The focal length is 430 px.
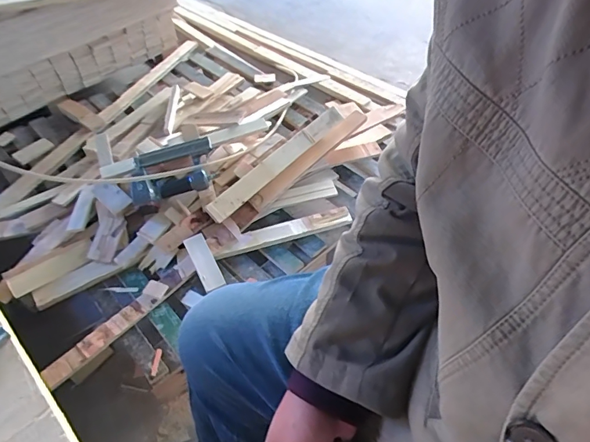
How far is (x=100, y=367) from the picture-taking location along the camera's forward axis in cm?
100.2

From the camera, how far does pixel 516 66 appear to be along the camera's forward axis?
0.741 ft

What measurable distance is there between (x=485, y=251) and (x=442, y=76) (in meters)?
0.10

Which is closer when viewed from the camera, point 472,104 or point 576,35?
point 576,35

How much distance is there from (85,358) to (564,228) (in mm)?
949

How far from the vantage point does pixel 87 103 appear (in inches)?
63.32

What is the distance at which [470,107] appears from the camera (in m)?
0.24

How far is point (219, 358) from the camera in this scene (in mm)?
511

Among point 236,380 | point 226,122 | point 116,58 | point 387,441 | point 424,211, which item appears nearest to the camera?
point 424,211

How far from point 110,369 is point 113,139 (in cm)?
66.8

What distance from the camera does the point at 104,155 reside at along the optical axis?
4.208 ft

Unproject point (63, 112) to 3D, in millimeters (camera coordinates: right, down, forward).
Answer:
(-832, -389, 1548)

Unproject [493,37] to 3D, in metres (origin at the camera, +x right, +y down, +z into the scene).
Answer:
(0.107, -0.099, 0.232)

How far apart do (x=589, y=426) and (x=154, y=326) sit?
0.91 meters

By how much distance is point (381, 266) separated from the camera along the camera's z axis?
0.40m

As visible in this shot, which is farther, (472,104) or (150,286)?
(150,286)

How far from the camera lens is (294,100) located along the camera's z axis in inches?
58.20

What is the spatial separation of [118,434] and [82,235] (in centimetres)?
48.0

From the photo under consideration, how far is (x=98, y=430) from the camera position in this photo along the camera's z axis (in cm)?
91.5

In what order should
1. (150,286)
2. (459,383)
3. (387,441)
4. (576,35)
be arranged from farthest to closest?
(150,286) > (387,441) > (459,383) > (576,35)

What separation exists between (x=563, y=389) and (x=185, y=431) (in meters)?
0.89

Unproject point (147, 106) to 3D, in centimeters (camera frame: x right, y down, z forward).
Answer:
(-49.1, -38.3, 143.7)

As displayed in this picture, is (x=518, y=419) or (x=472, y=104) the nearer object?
(x=518, y=419)
